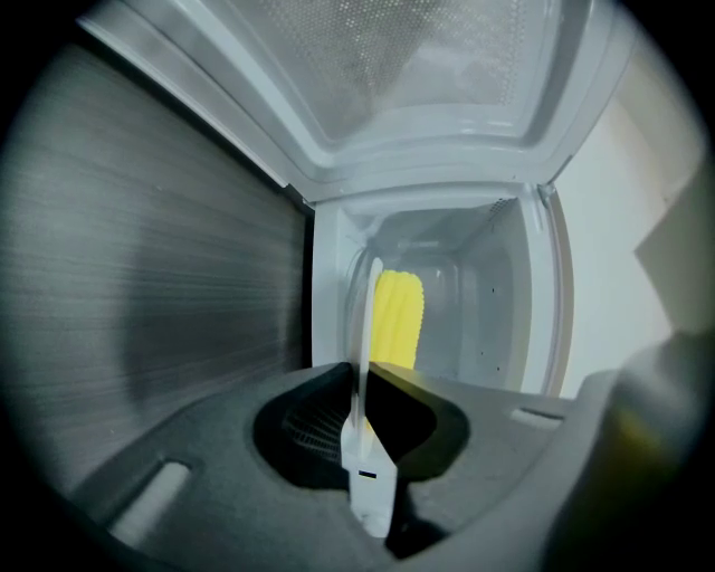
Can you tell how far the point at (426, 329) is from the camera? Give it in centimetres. 37.7 centimetres
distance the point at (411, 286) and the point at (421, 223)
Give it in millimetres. 172 millimetres
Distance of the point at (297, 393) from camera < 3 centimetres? no
